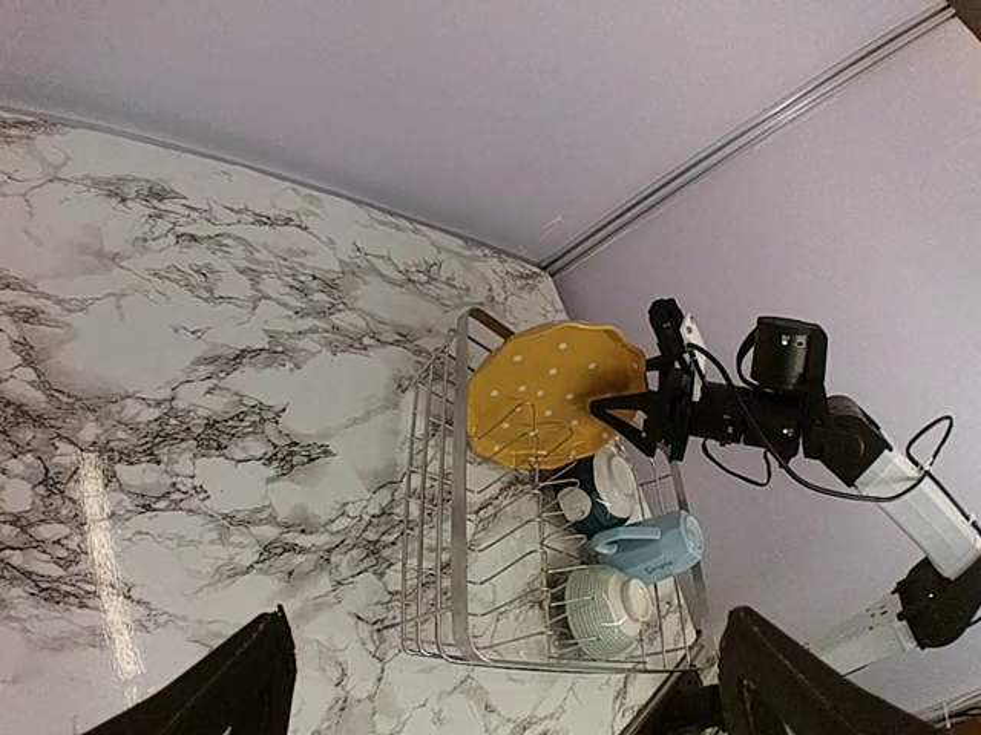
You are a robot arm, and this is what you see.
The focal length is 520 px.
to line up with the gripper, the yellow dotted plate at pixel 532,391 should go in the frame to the left.
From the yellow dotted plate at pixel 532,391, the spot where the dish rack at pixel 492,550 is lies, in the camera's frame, 4.0 centimetres to the left, 15.9 centimetres down and 1.5 centimetres back.
